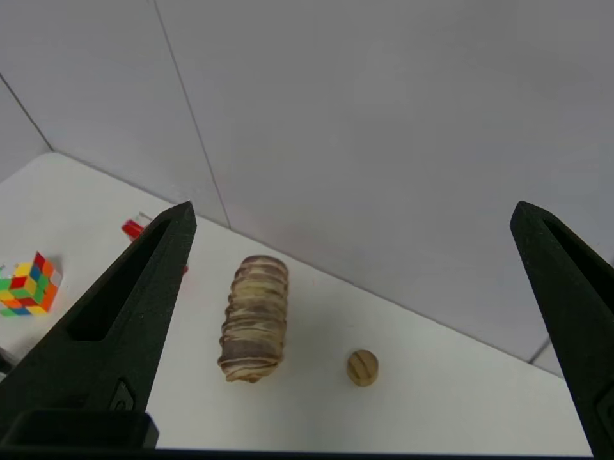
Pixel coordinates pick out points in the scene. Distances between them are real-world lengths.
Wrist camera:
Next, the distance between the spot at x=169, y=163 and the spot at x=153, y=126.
Approx. 5.9 cm.

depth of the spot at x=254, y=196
Approx. 48.8 cm.

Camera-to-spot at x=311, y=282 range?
Approx. 52.3 cm.

